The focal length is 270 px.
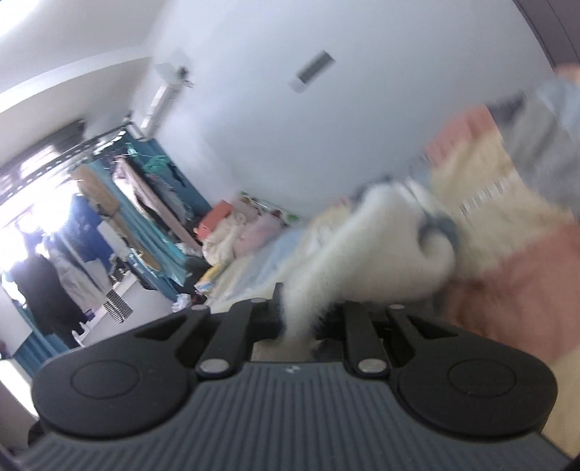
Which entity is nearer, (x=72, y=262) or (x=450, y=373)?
(x=450, y=373)

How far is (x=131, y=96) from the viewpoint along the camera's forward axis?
194.1 centimetres

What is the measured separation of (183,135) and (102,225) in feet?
3.696

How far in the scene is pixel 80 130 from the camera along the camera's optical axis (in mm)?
1617

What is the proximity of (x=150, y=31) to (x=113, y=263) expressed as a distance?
6.209 feet

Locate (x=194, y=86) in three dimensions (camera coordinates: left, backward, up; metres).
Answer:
(0.780, -1.784, 1.084)

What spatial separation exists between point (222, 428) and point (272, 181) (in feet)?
6.724

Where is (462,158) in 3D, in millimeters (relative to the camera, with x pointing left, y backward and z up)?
(-368, -492, 146)

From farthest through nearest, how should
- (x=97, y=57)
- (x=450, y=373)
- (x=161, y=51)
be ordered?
(x=161, y=51) → (x=97, y=57) → (x=450, y=373)

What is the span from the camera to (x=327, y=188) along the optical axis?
6.196ft

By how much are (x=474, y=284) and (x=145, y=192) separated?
189.8 cm

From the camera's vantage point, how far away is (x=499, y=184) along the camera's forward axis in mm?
366

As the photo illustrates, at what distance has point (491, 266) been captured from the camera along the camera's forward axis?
27.7 cm

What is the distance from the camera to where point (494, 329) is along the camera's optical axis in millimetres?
216

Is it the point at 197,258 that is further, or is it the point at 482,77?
the point at 197,258

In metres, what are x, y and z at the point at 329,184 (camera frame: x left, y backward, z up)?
(-0.247, -1.860, 0.286)

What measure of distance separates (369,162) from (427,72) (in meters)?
0.694

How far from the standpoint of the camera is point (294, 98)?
5.205ft

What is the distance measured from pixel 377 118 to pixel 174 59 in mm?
1630

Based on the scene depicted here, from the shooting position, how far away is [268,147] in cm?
187.6

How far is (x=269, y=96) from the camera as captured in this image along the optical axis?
1635 mm

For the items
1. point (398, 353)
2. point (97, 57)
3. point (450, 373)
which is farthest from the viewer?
point (97, 57)

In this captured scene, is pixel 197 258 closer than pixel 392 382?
No
